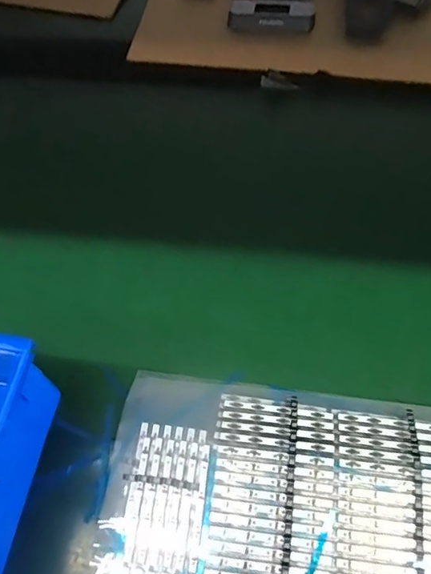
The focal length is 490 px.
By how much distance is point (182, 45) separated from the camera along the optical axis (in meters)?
0.43

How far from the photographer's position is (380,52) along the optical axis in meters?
0.41

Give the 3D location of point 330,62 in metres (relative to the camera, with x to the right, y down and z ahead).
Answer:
(0.094, -0.184, 0.411)

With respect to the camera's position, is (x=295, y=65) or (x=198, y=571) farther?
(x=295, y=65)

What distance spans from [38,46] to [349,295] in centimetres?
35.5

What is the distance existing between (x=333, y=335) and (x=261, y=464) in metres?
0.11

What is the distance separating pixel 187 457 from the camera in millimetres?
259

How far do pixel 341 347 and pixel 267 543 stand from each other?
0.438 feet

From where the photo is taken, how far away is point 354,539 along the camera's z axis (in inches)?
9.50

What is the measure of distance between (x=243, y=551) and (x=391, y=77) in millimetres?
362

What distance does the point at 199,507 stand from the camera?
249 millimetres

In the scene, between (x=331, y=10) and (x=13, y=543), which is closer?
(x=13, y=543)

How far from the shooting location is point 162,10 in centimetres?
45.6

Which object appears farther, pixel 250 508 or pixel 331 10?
pixel 331 10

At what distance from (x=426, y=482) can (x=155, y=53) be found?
0.38 metres

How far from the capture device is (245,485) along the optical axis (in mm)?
254

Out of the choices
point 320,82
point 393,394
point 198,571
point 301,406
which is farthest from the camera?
point 320,82

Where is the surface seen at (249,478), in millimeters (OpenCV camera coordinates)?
(18, 100, 255)

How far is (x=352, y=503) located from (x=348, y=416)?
0.146 ft

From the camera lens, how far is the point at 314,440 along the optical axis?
0.26 meters

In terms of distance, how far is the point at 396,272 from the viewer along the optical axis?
333mm

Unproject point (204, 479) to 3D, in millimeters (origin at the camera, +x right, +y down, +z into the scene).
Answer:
(-6, 101, 254)

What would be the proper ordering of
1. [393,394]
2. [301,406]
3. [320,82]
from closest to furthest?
[301,406] → [393,394] → [320,82]
